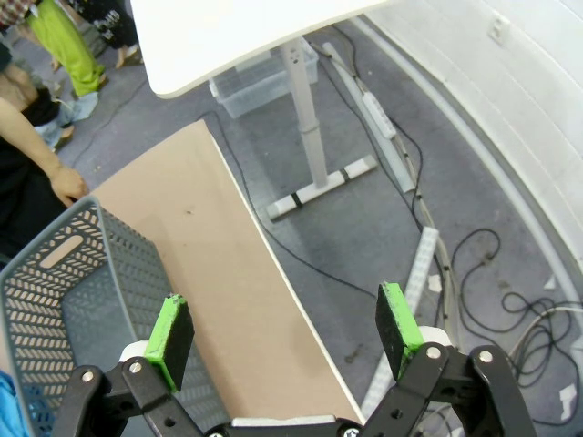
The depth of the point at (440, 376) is 0.3 ft.
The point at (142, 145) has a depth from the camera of 5.6 ft.
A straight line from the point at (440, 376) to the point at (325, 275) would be 4.1 ft long.
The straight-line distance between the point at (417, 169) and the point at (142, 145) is 4.8 ft.
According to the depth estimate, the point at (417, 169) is 4.7 ft from the camera.
